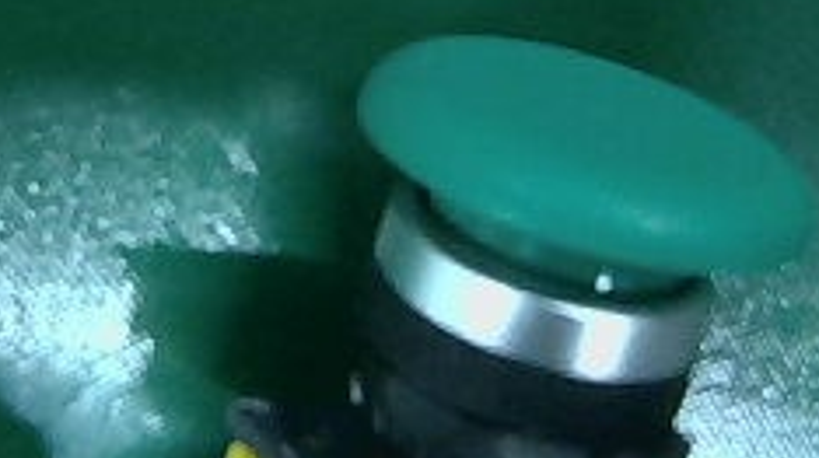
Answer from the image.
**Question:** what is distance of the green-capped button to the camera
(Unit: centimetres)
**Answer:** About 13.1 cm.

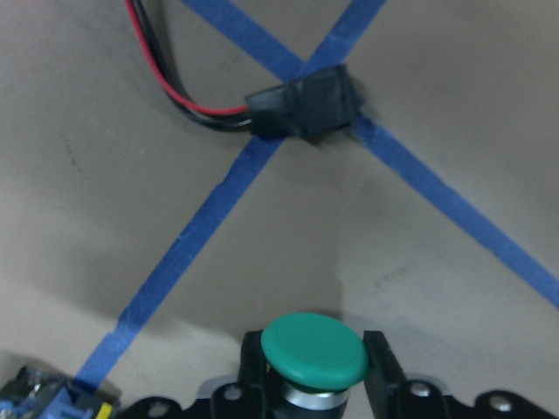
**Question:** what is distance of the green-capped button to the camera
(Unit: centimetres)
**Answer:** About 13.8 cm.

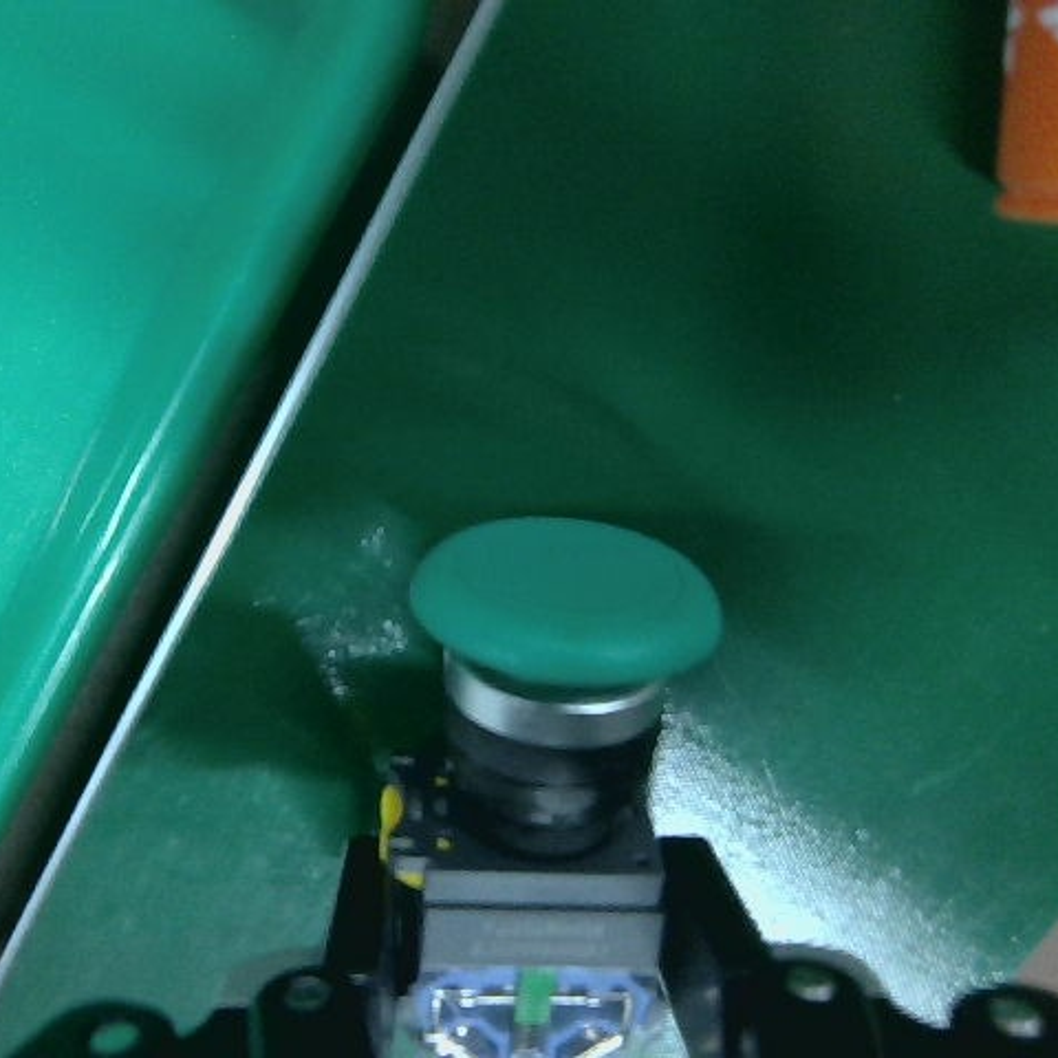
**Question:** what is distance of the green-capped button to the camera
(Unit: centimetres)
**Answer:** About 13.4 cm.

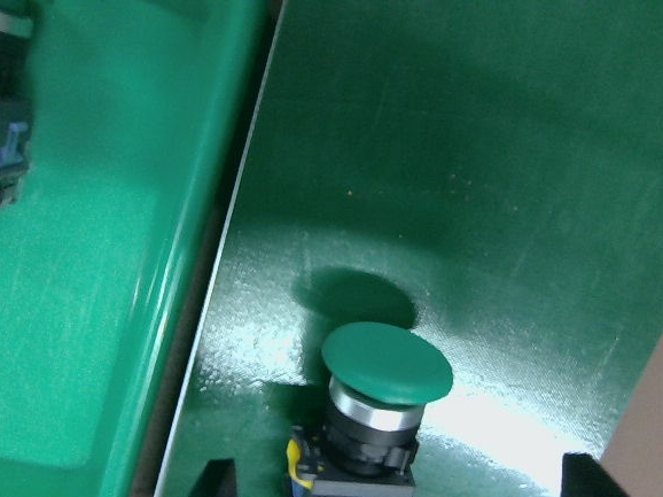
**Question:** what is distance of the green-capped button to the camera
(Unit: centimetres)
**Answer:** About 15.3 cm.

